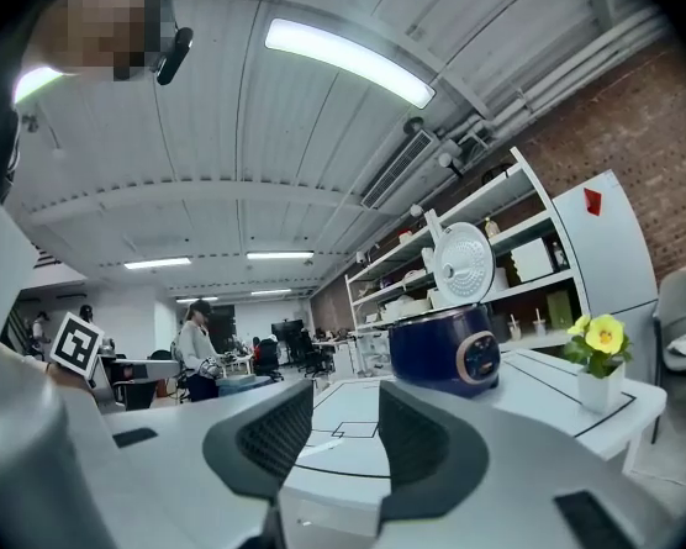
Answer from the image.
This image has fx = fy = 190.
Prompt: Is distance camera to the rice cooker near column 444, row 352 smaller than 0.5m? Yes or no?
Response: Yes.

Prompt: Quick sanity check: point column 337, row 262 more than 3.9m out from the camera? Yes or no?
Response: Yes.

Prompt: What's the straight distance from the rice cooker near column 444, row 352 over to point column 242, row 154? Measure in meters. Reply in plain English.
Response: The estimated distance from point column 242, row 154 to the rice cooker near column 444, row 352 is 2.32m.

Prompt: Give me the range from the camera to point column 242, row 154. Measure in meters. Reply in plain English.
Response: Seen from the camera, point column 242, row 154 lies at a depth of 1.66m.

